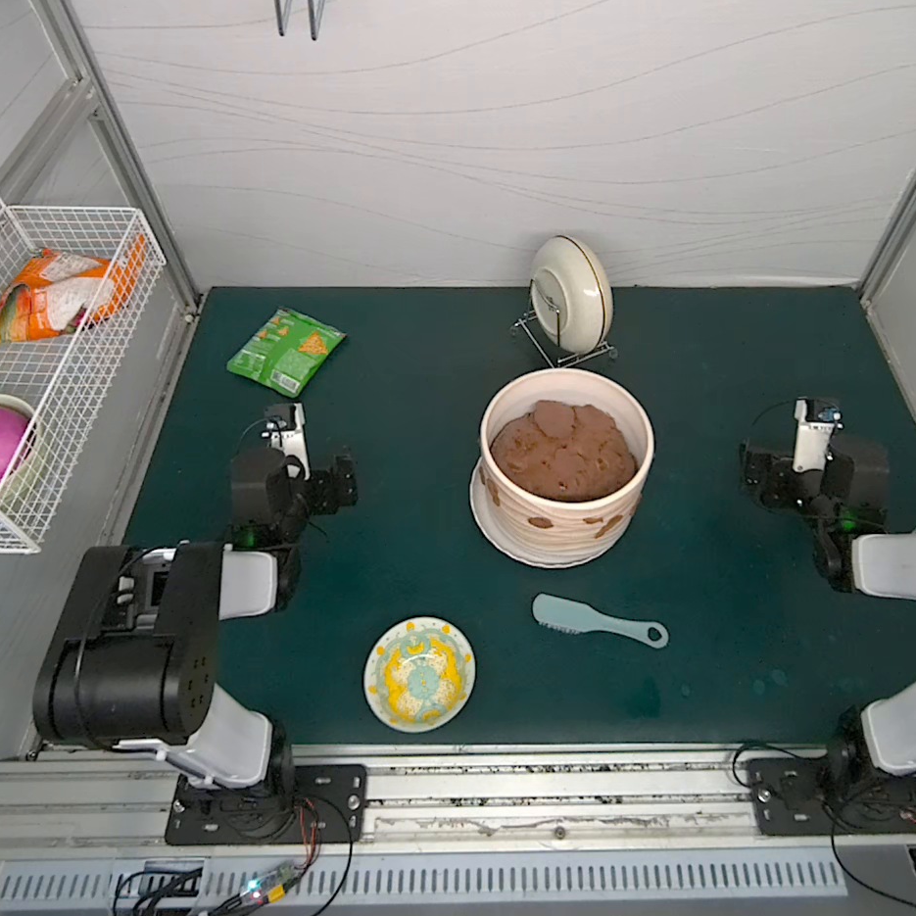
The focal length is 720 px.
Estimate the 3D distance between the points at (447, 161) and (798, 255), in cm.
61.2
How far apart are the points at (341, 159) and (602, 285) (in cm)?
44.0
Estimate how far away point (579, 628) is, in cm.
86.3
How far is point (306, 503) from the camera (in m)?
0.83
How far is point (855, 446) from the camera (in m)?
0.79
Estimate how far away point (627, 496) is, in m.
0.80
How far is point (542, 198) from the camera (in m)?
1.16
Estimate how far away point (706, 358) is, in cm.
115.3
